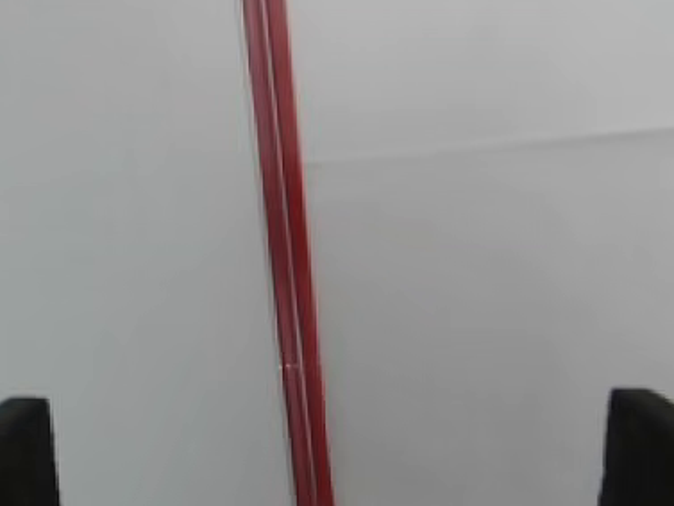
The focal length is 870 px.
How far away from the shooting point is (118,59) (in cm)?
22.7

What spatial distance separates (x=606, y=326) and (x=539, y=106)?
0.058 m

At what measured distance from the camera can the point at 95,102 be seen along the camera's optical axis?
0.231 metres

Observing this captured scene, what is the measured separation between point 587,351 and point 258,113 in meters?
0.103

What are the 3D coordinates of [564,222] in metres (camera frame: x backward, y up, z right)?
(-0.218, 0.008, 0.056)

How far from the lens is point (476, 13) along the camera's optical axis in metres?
0.211

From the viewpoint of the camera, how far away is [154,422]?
0.809 feet

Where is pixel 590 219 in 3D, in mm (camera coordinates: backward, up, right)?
(-216, 8, 62)

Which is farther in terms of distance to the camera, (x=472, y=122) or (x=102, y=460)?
(x=102, y=460)

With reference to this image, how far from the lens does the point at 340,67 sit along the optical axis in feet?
0.717

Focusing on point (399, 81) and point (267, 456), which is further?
point (267, 456)

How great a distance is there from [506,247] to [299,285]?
55 mm

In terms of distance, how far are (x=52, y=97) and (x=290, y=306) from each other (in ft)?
0.276

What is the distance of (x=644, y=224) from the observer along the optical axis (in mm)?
215

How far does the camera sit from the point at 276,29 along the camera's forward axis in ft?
0.719

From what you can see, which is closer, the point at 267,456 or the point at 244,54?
the point at 244,54

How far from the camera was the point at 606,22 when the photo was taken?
207 mm

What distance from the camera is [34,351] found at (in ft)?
0.814

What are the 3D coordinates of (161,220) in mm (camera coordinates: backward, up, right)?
(-234, 9, -47)

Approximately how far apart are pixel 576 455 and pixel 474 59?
0.342ft

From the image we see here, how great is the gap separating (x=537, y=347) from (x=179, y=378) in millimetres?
97
